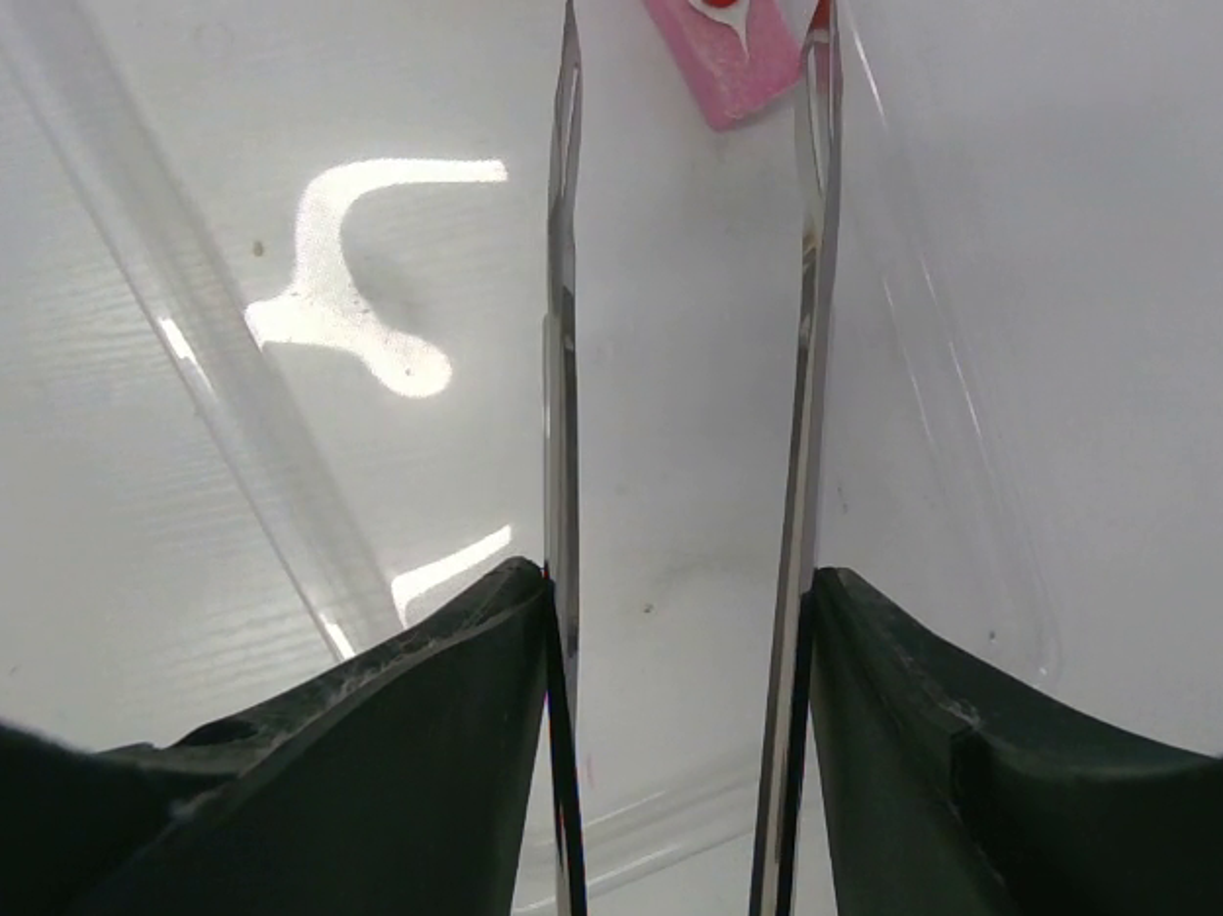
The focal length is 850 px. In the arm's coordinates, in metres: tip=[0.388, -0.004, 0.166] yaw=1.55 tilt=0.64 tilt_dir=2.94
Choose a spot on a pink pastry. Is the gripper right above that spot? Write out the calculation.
Pink pastry: at (734, 47)
Spot straight below the gripper: (626, 410)
Error right in the image ~ 0.035 m
Error up in the image ~ 0.116 m
Image right, in the arm's axes = (cos(yaw), sin(yaw)) = (cos(1.55), sin(1.55)) = (0.021, 1.000)
Image up, in the arm's axes = (-sin(yaw), cos(yaw)) = (-1.000, 0.021)
Move = error right * image right + error up * image up = 0.035 * (0.021, 1.000) + 0.116 * (-1.000, 0.021) = (-0.115, 0.037) m
Goal = tip + move = (0.388, -0.004) + (-0.115, 0.037) = (0.273, 0.033) m
Distance to move = sqrt((-0.115)**2 + 0.037**2) = 0.121 m
Lined up (within 0.02 m)? 0.121 >= 0.02, so no
